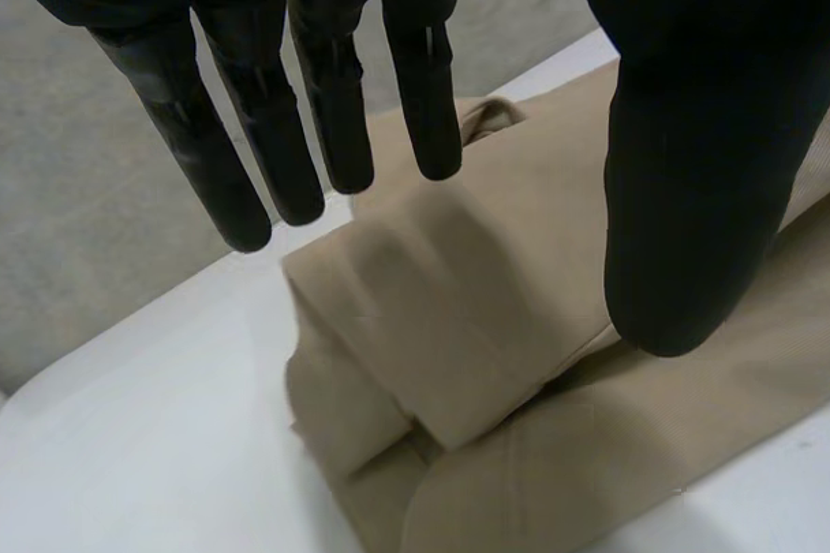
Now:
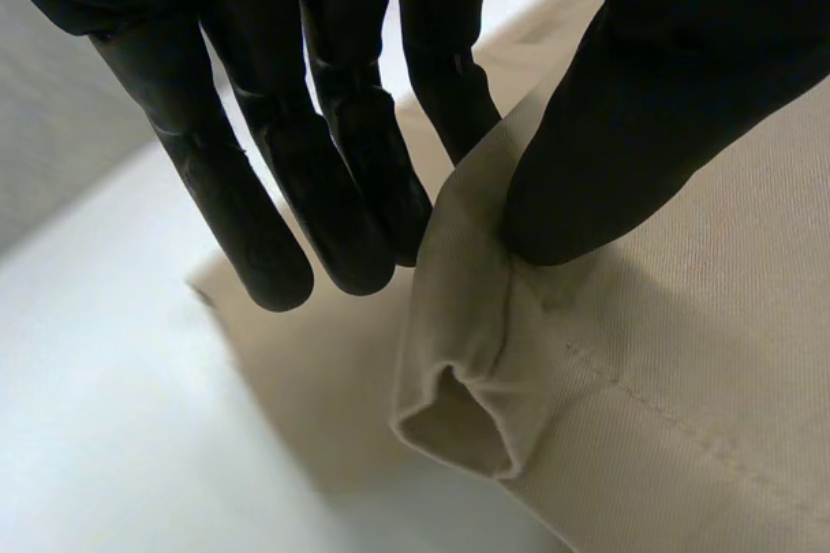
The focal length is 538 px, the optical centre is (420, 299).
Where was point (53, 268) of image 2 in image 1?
[297, 241]
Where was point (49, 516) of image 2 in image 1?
[263, 427]
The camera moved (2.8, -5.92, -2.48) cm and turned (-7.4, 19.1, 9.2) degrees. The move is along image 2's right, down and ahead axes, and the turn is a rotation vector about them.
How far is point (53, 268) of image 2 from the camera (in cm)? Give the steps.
Same point in image 1: (297, 241)
Lens distortion: small
Corrected for the turn = (297, 241) rotated by (7.4, -19.1, -9.2) degrees = (63, 195)
Parallax in y = 195 − 268 = -73 px
Pixels from centre = 195 − 299 = -104 px
Depth = (focal length × move down − pixels from centre × move ahead) ÷ parallax = (538 × (-5.92) − (-104) × (-2.48)) ÷ (-73) = (-3184.96 − 257.92) ÷ (-73) = -3442.88 ÷ (-73) = 47.2 cm
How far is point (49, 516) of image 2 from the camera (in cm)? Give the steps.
Same point in image 1: (263, 427)
Lens distortion: small
Corrected for the turn = (263, 427) rotated by (7.4, -19.1, -9.2) degrees = (69, 412)
Parallax in y = 412 − 516 = -104 px
Pixels from centre = 412 − 299 = 113 px
Depth = (focal length × move down − pixels from centre × move ahead) ÷ parallax = (538 × (-5.92) − 113 × (-2.48)) ÷ (-104) = (-3184.96 − (-280.24)) ÷ (-104) = -2904.72 ÷ (-104) = 27.9 cm
